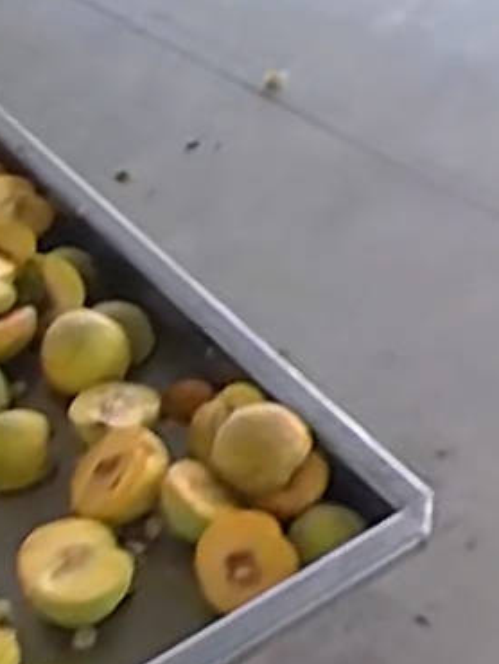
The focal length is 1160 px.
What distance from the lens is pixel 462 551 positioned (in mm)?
1203

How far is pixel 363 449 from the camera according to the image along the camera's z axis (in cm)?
70.5

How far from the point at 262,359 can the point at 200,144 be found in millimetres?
1131

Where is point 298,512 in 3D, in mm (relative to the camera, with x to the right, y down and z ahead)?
(29, 108, 699)

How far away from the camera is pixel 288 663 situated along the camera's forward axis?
43.80 inches

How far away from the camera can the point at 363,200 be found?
1.695 metres

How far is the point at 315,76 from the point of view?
210.3 centimetres

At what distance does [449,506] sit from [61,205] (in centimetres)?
56.7

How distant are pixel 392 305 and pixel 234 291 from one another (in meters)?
0.203

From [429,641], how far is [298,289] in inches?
21.53

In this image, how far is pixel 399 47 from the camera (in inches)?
87.36

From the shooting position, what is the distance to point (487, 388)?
1395mm

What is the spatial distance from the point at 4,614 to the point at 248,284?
2.956ft

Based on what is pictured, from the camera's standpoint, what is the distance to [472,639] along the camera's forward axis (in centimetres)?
112.9

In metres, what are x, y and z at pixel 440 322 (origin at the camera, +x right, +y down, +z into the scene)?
(0.239, -0.012, 1.483)

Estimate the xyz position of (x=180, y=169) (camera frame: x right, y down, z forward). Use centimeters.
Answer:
(-10.9, -25.4, 183.5)

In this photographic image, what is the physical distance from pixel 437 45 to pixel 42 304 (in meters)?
1.541

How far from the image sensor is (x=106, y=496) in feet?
2.293
